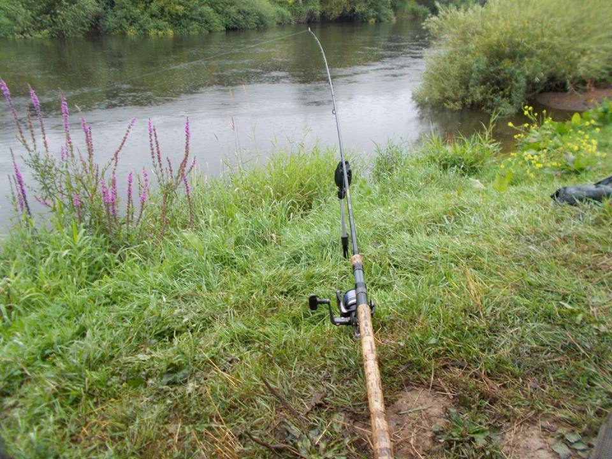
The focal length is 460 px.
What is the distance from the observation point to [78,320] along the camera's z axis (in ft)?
7.59

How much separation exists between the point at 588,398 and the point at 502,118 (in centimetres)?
804

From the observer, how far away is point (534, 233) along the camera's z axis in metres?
2.65

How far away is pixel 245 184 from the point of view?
176 inches

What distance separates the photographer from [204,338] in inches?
83.8

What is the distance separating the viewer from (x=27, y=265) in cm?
297

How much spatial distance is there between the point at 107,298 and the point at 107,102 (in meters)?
7.56

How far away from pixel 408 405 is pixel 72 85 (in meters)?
10.8

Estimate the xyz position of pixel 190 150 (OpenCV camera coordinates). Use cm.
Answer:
(-164, -112, 652)

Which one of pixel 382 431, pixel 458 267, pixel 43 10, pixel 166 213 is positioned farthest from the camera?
pixel 43 10

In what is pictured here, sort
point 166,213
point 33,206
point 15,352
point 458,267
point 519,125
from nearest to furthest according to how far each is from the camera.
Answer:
1. point 15,352
2. point 458,267
3. point 166,213
4. point 33,206
5. point 519,125

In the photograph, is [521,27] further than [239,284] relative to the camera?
Yes

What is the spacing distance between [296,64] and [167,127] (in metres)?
6.80

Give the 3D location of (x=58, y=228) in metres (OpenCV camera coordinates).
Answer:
(-1.70, -0.01, 3.16)

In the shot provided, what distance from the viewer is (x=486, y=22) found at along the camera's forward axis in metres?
9.21

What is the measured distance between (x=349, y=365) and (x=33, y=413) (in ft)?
4.04

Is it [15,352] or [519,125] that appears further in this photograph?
[519,125]

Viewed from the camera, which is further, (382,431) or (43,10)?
(43,10)

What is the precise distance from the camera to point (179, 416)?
173 cm

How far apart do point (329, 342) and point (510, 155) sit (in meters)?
4.80

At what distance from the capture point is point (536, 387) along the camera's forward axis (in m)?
1.70

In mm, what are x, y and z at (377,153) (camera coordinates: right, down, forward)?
(955, -1023, 6180)

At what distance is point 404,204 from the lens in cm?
360
